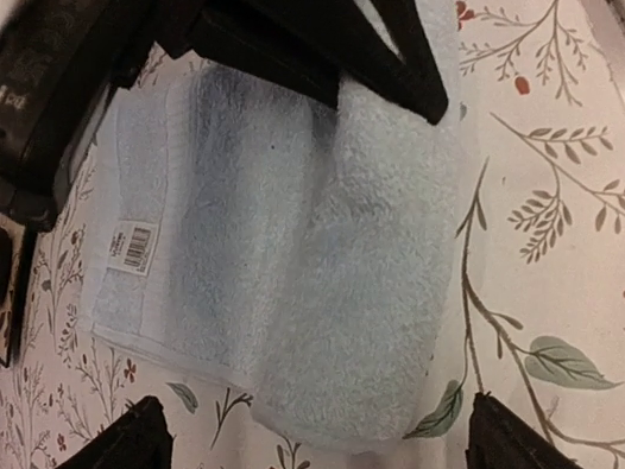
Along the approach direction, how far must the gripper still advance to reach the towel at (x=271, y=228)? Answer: about 3.7 inches
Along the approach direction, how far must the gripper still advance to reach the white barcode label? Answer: about 5.7 inches
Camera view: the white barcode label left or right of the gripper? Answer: left
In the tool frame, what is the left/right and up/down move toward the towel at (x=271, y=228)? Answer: left 0.8 inches; up 0.3 inches
